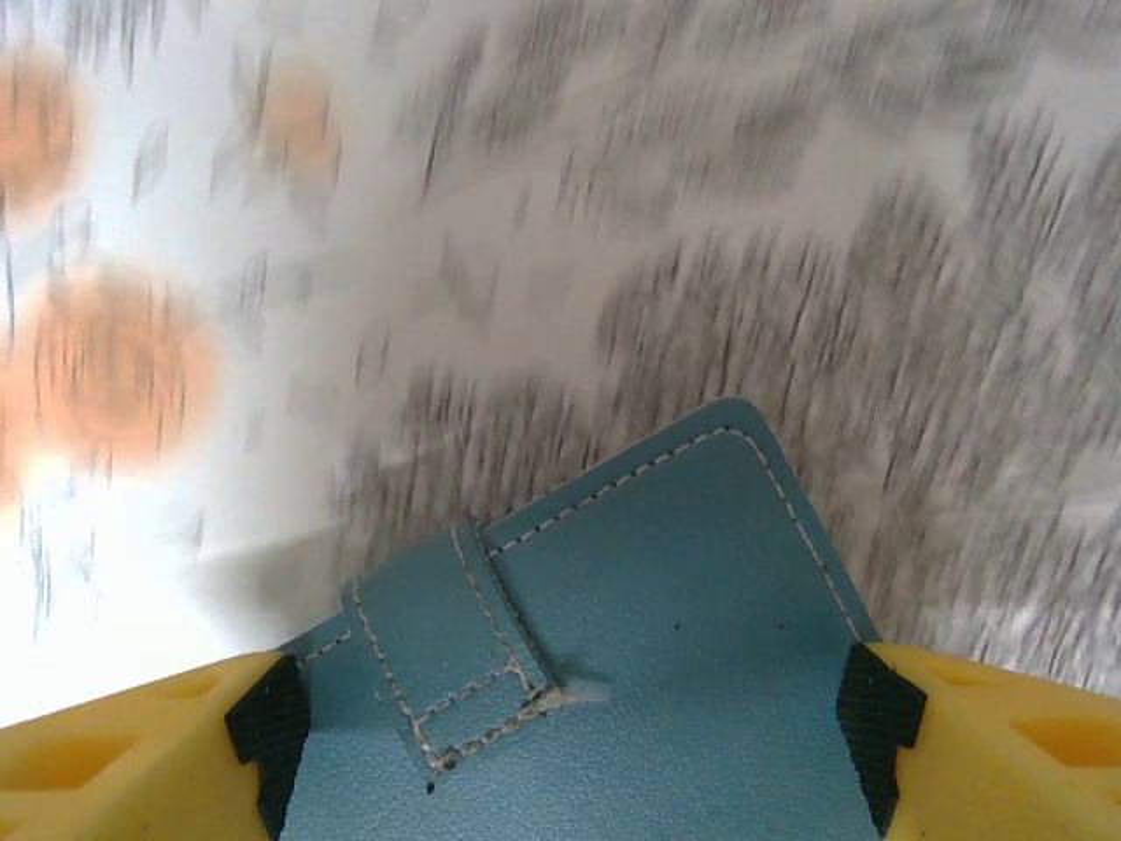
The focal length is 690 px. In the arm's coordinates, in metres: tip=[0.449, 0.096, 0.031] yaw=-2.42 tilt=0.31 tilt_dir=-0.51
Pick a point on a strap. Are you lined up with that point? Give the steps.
Strap: at (456, 649)
Spot straight below the gripper: (576, 666)
Error right in the image ≈ -0.016 m
Error up in the image ≈ 0.002 m
Image right, in the arm's axes = (cos(yaw), sin(yaw)) = (cos(-2.42), sin(-2.42)) = (-0.751, -0.661)
Image up, in the arm's axes = (-sin(yaw), cos(yaw)) = (0.661, -0.751)
Move = error right * image right + error up * image up = -0.016 * (-0.751, -0.661) + 0.002 * (0.661, -0.751) = (0.013, 0.009) m
Target = tip + move = (0.449, 0.096) + (0.013, 0.009) = (0.462, 0.105) m
Length of the move = sqrt(0.013^2 + 0.009^2) = 0.016 m
Lined up (within 0.02 m)? 0.016 < 0.02, so yes
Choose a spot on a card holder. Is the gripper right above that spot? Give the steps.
Card holder: at (666, 596)
Spot straight below the gripper: (576, 666)
Error right in the image ≈ 0.013 m
Error up in the image ≈ 0.010 m
Image right, in the arm's axes = (cos(yaw), sin(yaw)) = (cos(-2.42), sin(-2.42)) = (-0.751, -0.661)
Image up, in the arm's axes = (-sin(yaw), cos(yaw)) = (0.661, -0.751)
Move = error right * image right + error up * image up = 0.013 * (-0.751, -0.661) + 0.010 * (0.661, -0.751) = (-0.003, -0.016) m
Target = tip + move = (0.449, 0.096) + (-0.003, -0.016) = (0.446, 0.080) m
Length of the move = sqrt((-0.003)^2 + (-0.016)^2) = 0.016 m
Lined up (within 0.02 m)? 0.016 < 0.02, so yes
